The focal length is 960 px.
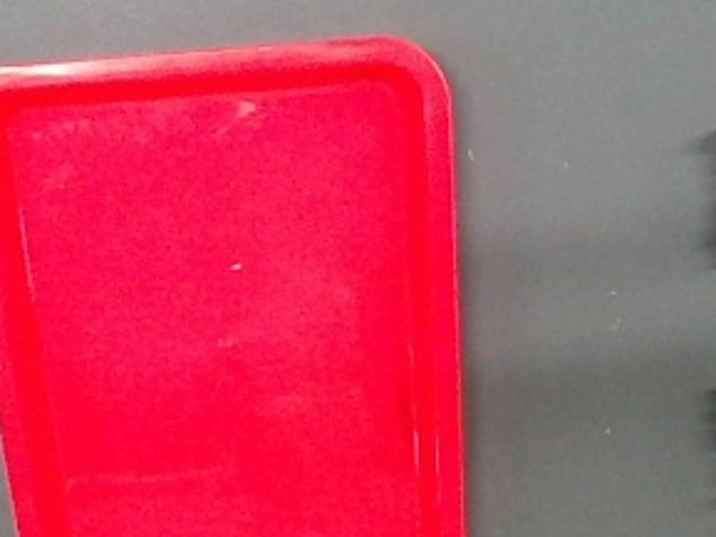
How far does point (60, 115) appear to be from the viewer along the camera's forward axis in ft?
1.718

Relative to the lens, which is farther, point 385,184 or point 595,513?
point 595,513

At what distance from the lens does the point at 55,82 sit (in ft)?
1.657

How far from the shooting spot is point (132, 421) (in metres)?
0.567

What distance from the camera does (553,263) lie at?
557 mm

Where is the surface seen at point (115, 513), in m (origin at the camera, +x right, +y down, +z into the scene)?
(-0.150, 0.152, 0.580)

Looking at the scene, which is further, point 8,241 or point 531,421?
point 531,421

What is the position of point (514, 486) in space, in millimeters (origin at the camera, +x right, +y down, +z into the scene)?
(95, 134, 588)

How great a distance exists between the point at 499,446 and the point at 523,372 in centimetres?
4.9

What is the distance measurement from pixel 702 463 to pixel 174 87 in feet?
1.256

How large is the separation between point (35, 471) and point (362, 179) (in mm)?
259

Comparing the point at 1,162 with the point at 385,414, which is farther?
the point at 385,414

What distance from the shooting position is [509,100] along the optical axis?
53.4 centimetres

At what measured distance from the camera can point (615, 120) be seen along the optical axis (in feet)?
1.769

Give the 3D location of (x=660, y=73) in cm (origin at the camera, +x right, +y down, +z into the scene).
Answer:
(16.3, -10.6, 53.4)

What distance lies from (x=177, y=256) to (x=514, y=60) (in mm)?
215

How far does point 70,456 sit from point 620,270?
0.343 m

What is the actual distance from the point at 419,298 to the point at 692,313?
159 mm

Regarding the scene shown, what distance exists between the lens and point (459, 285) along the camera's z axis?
0.557 meters

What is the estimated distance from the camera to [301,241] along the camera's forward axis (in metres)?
0.546

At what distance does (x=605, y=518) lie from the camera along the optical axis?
1.955 ft
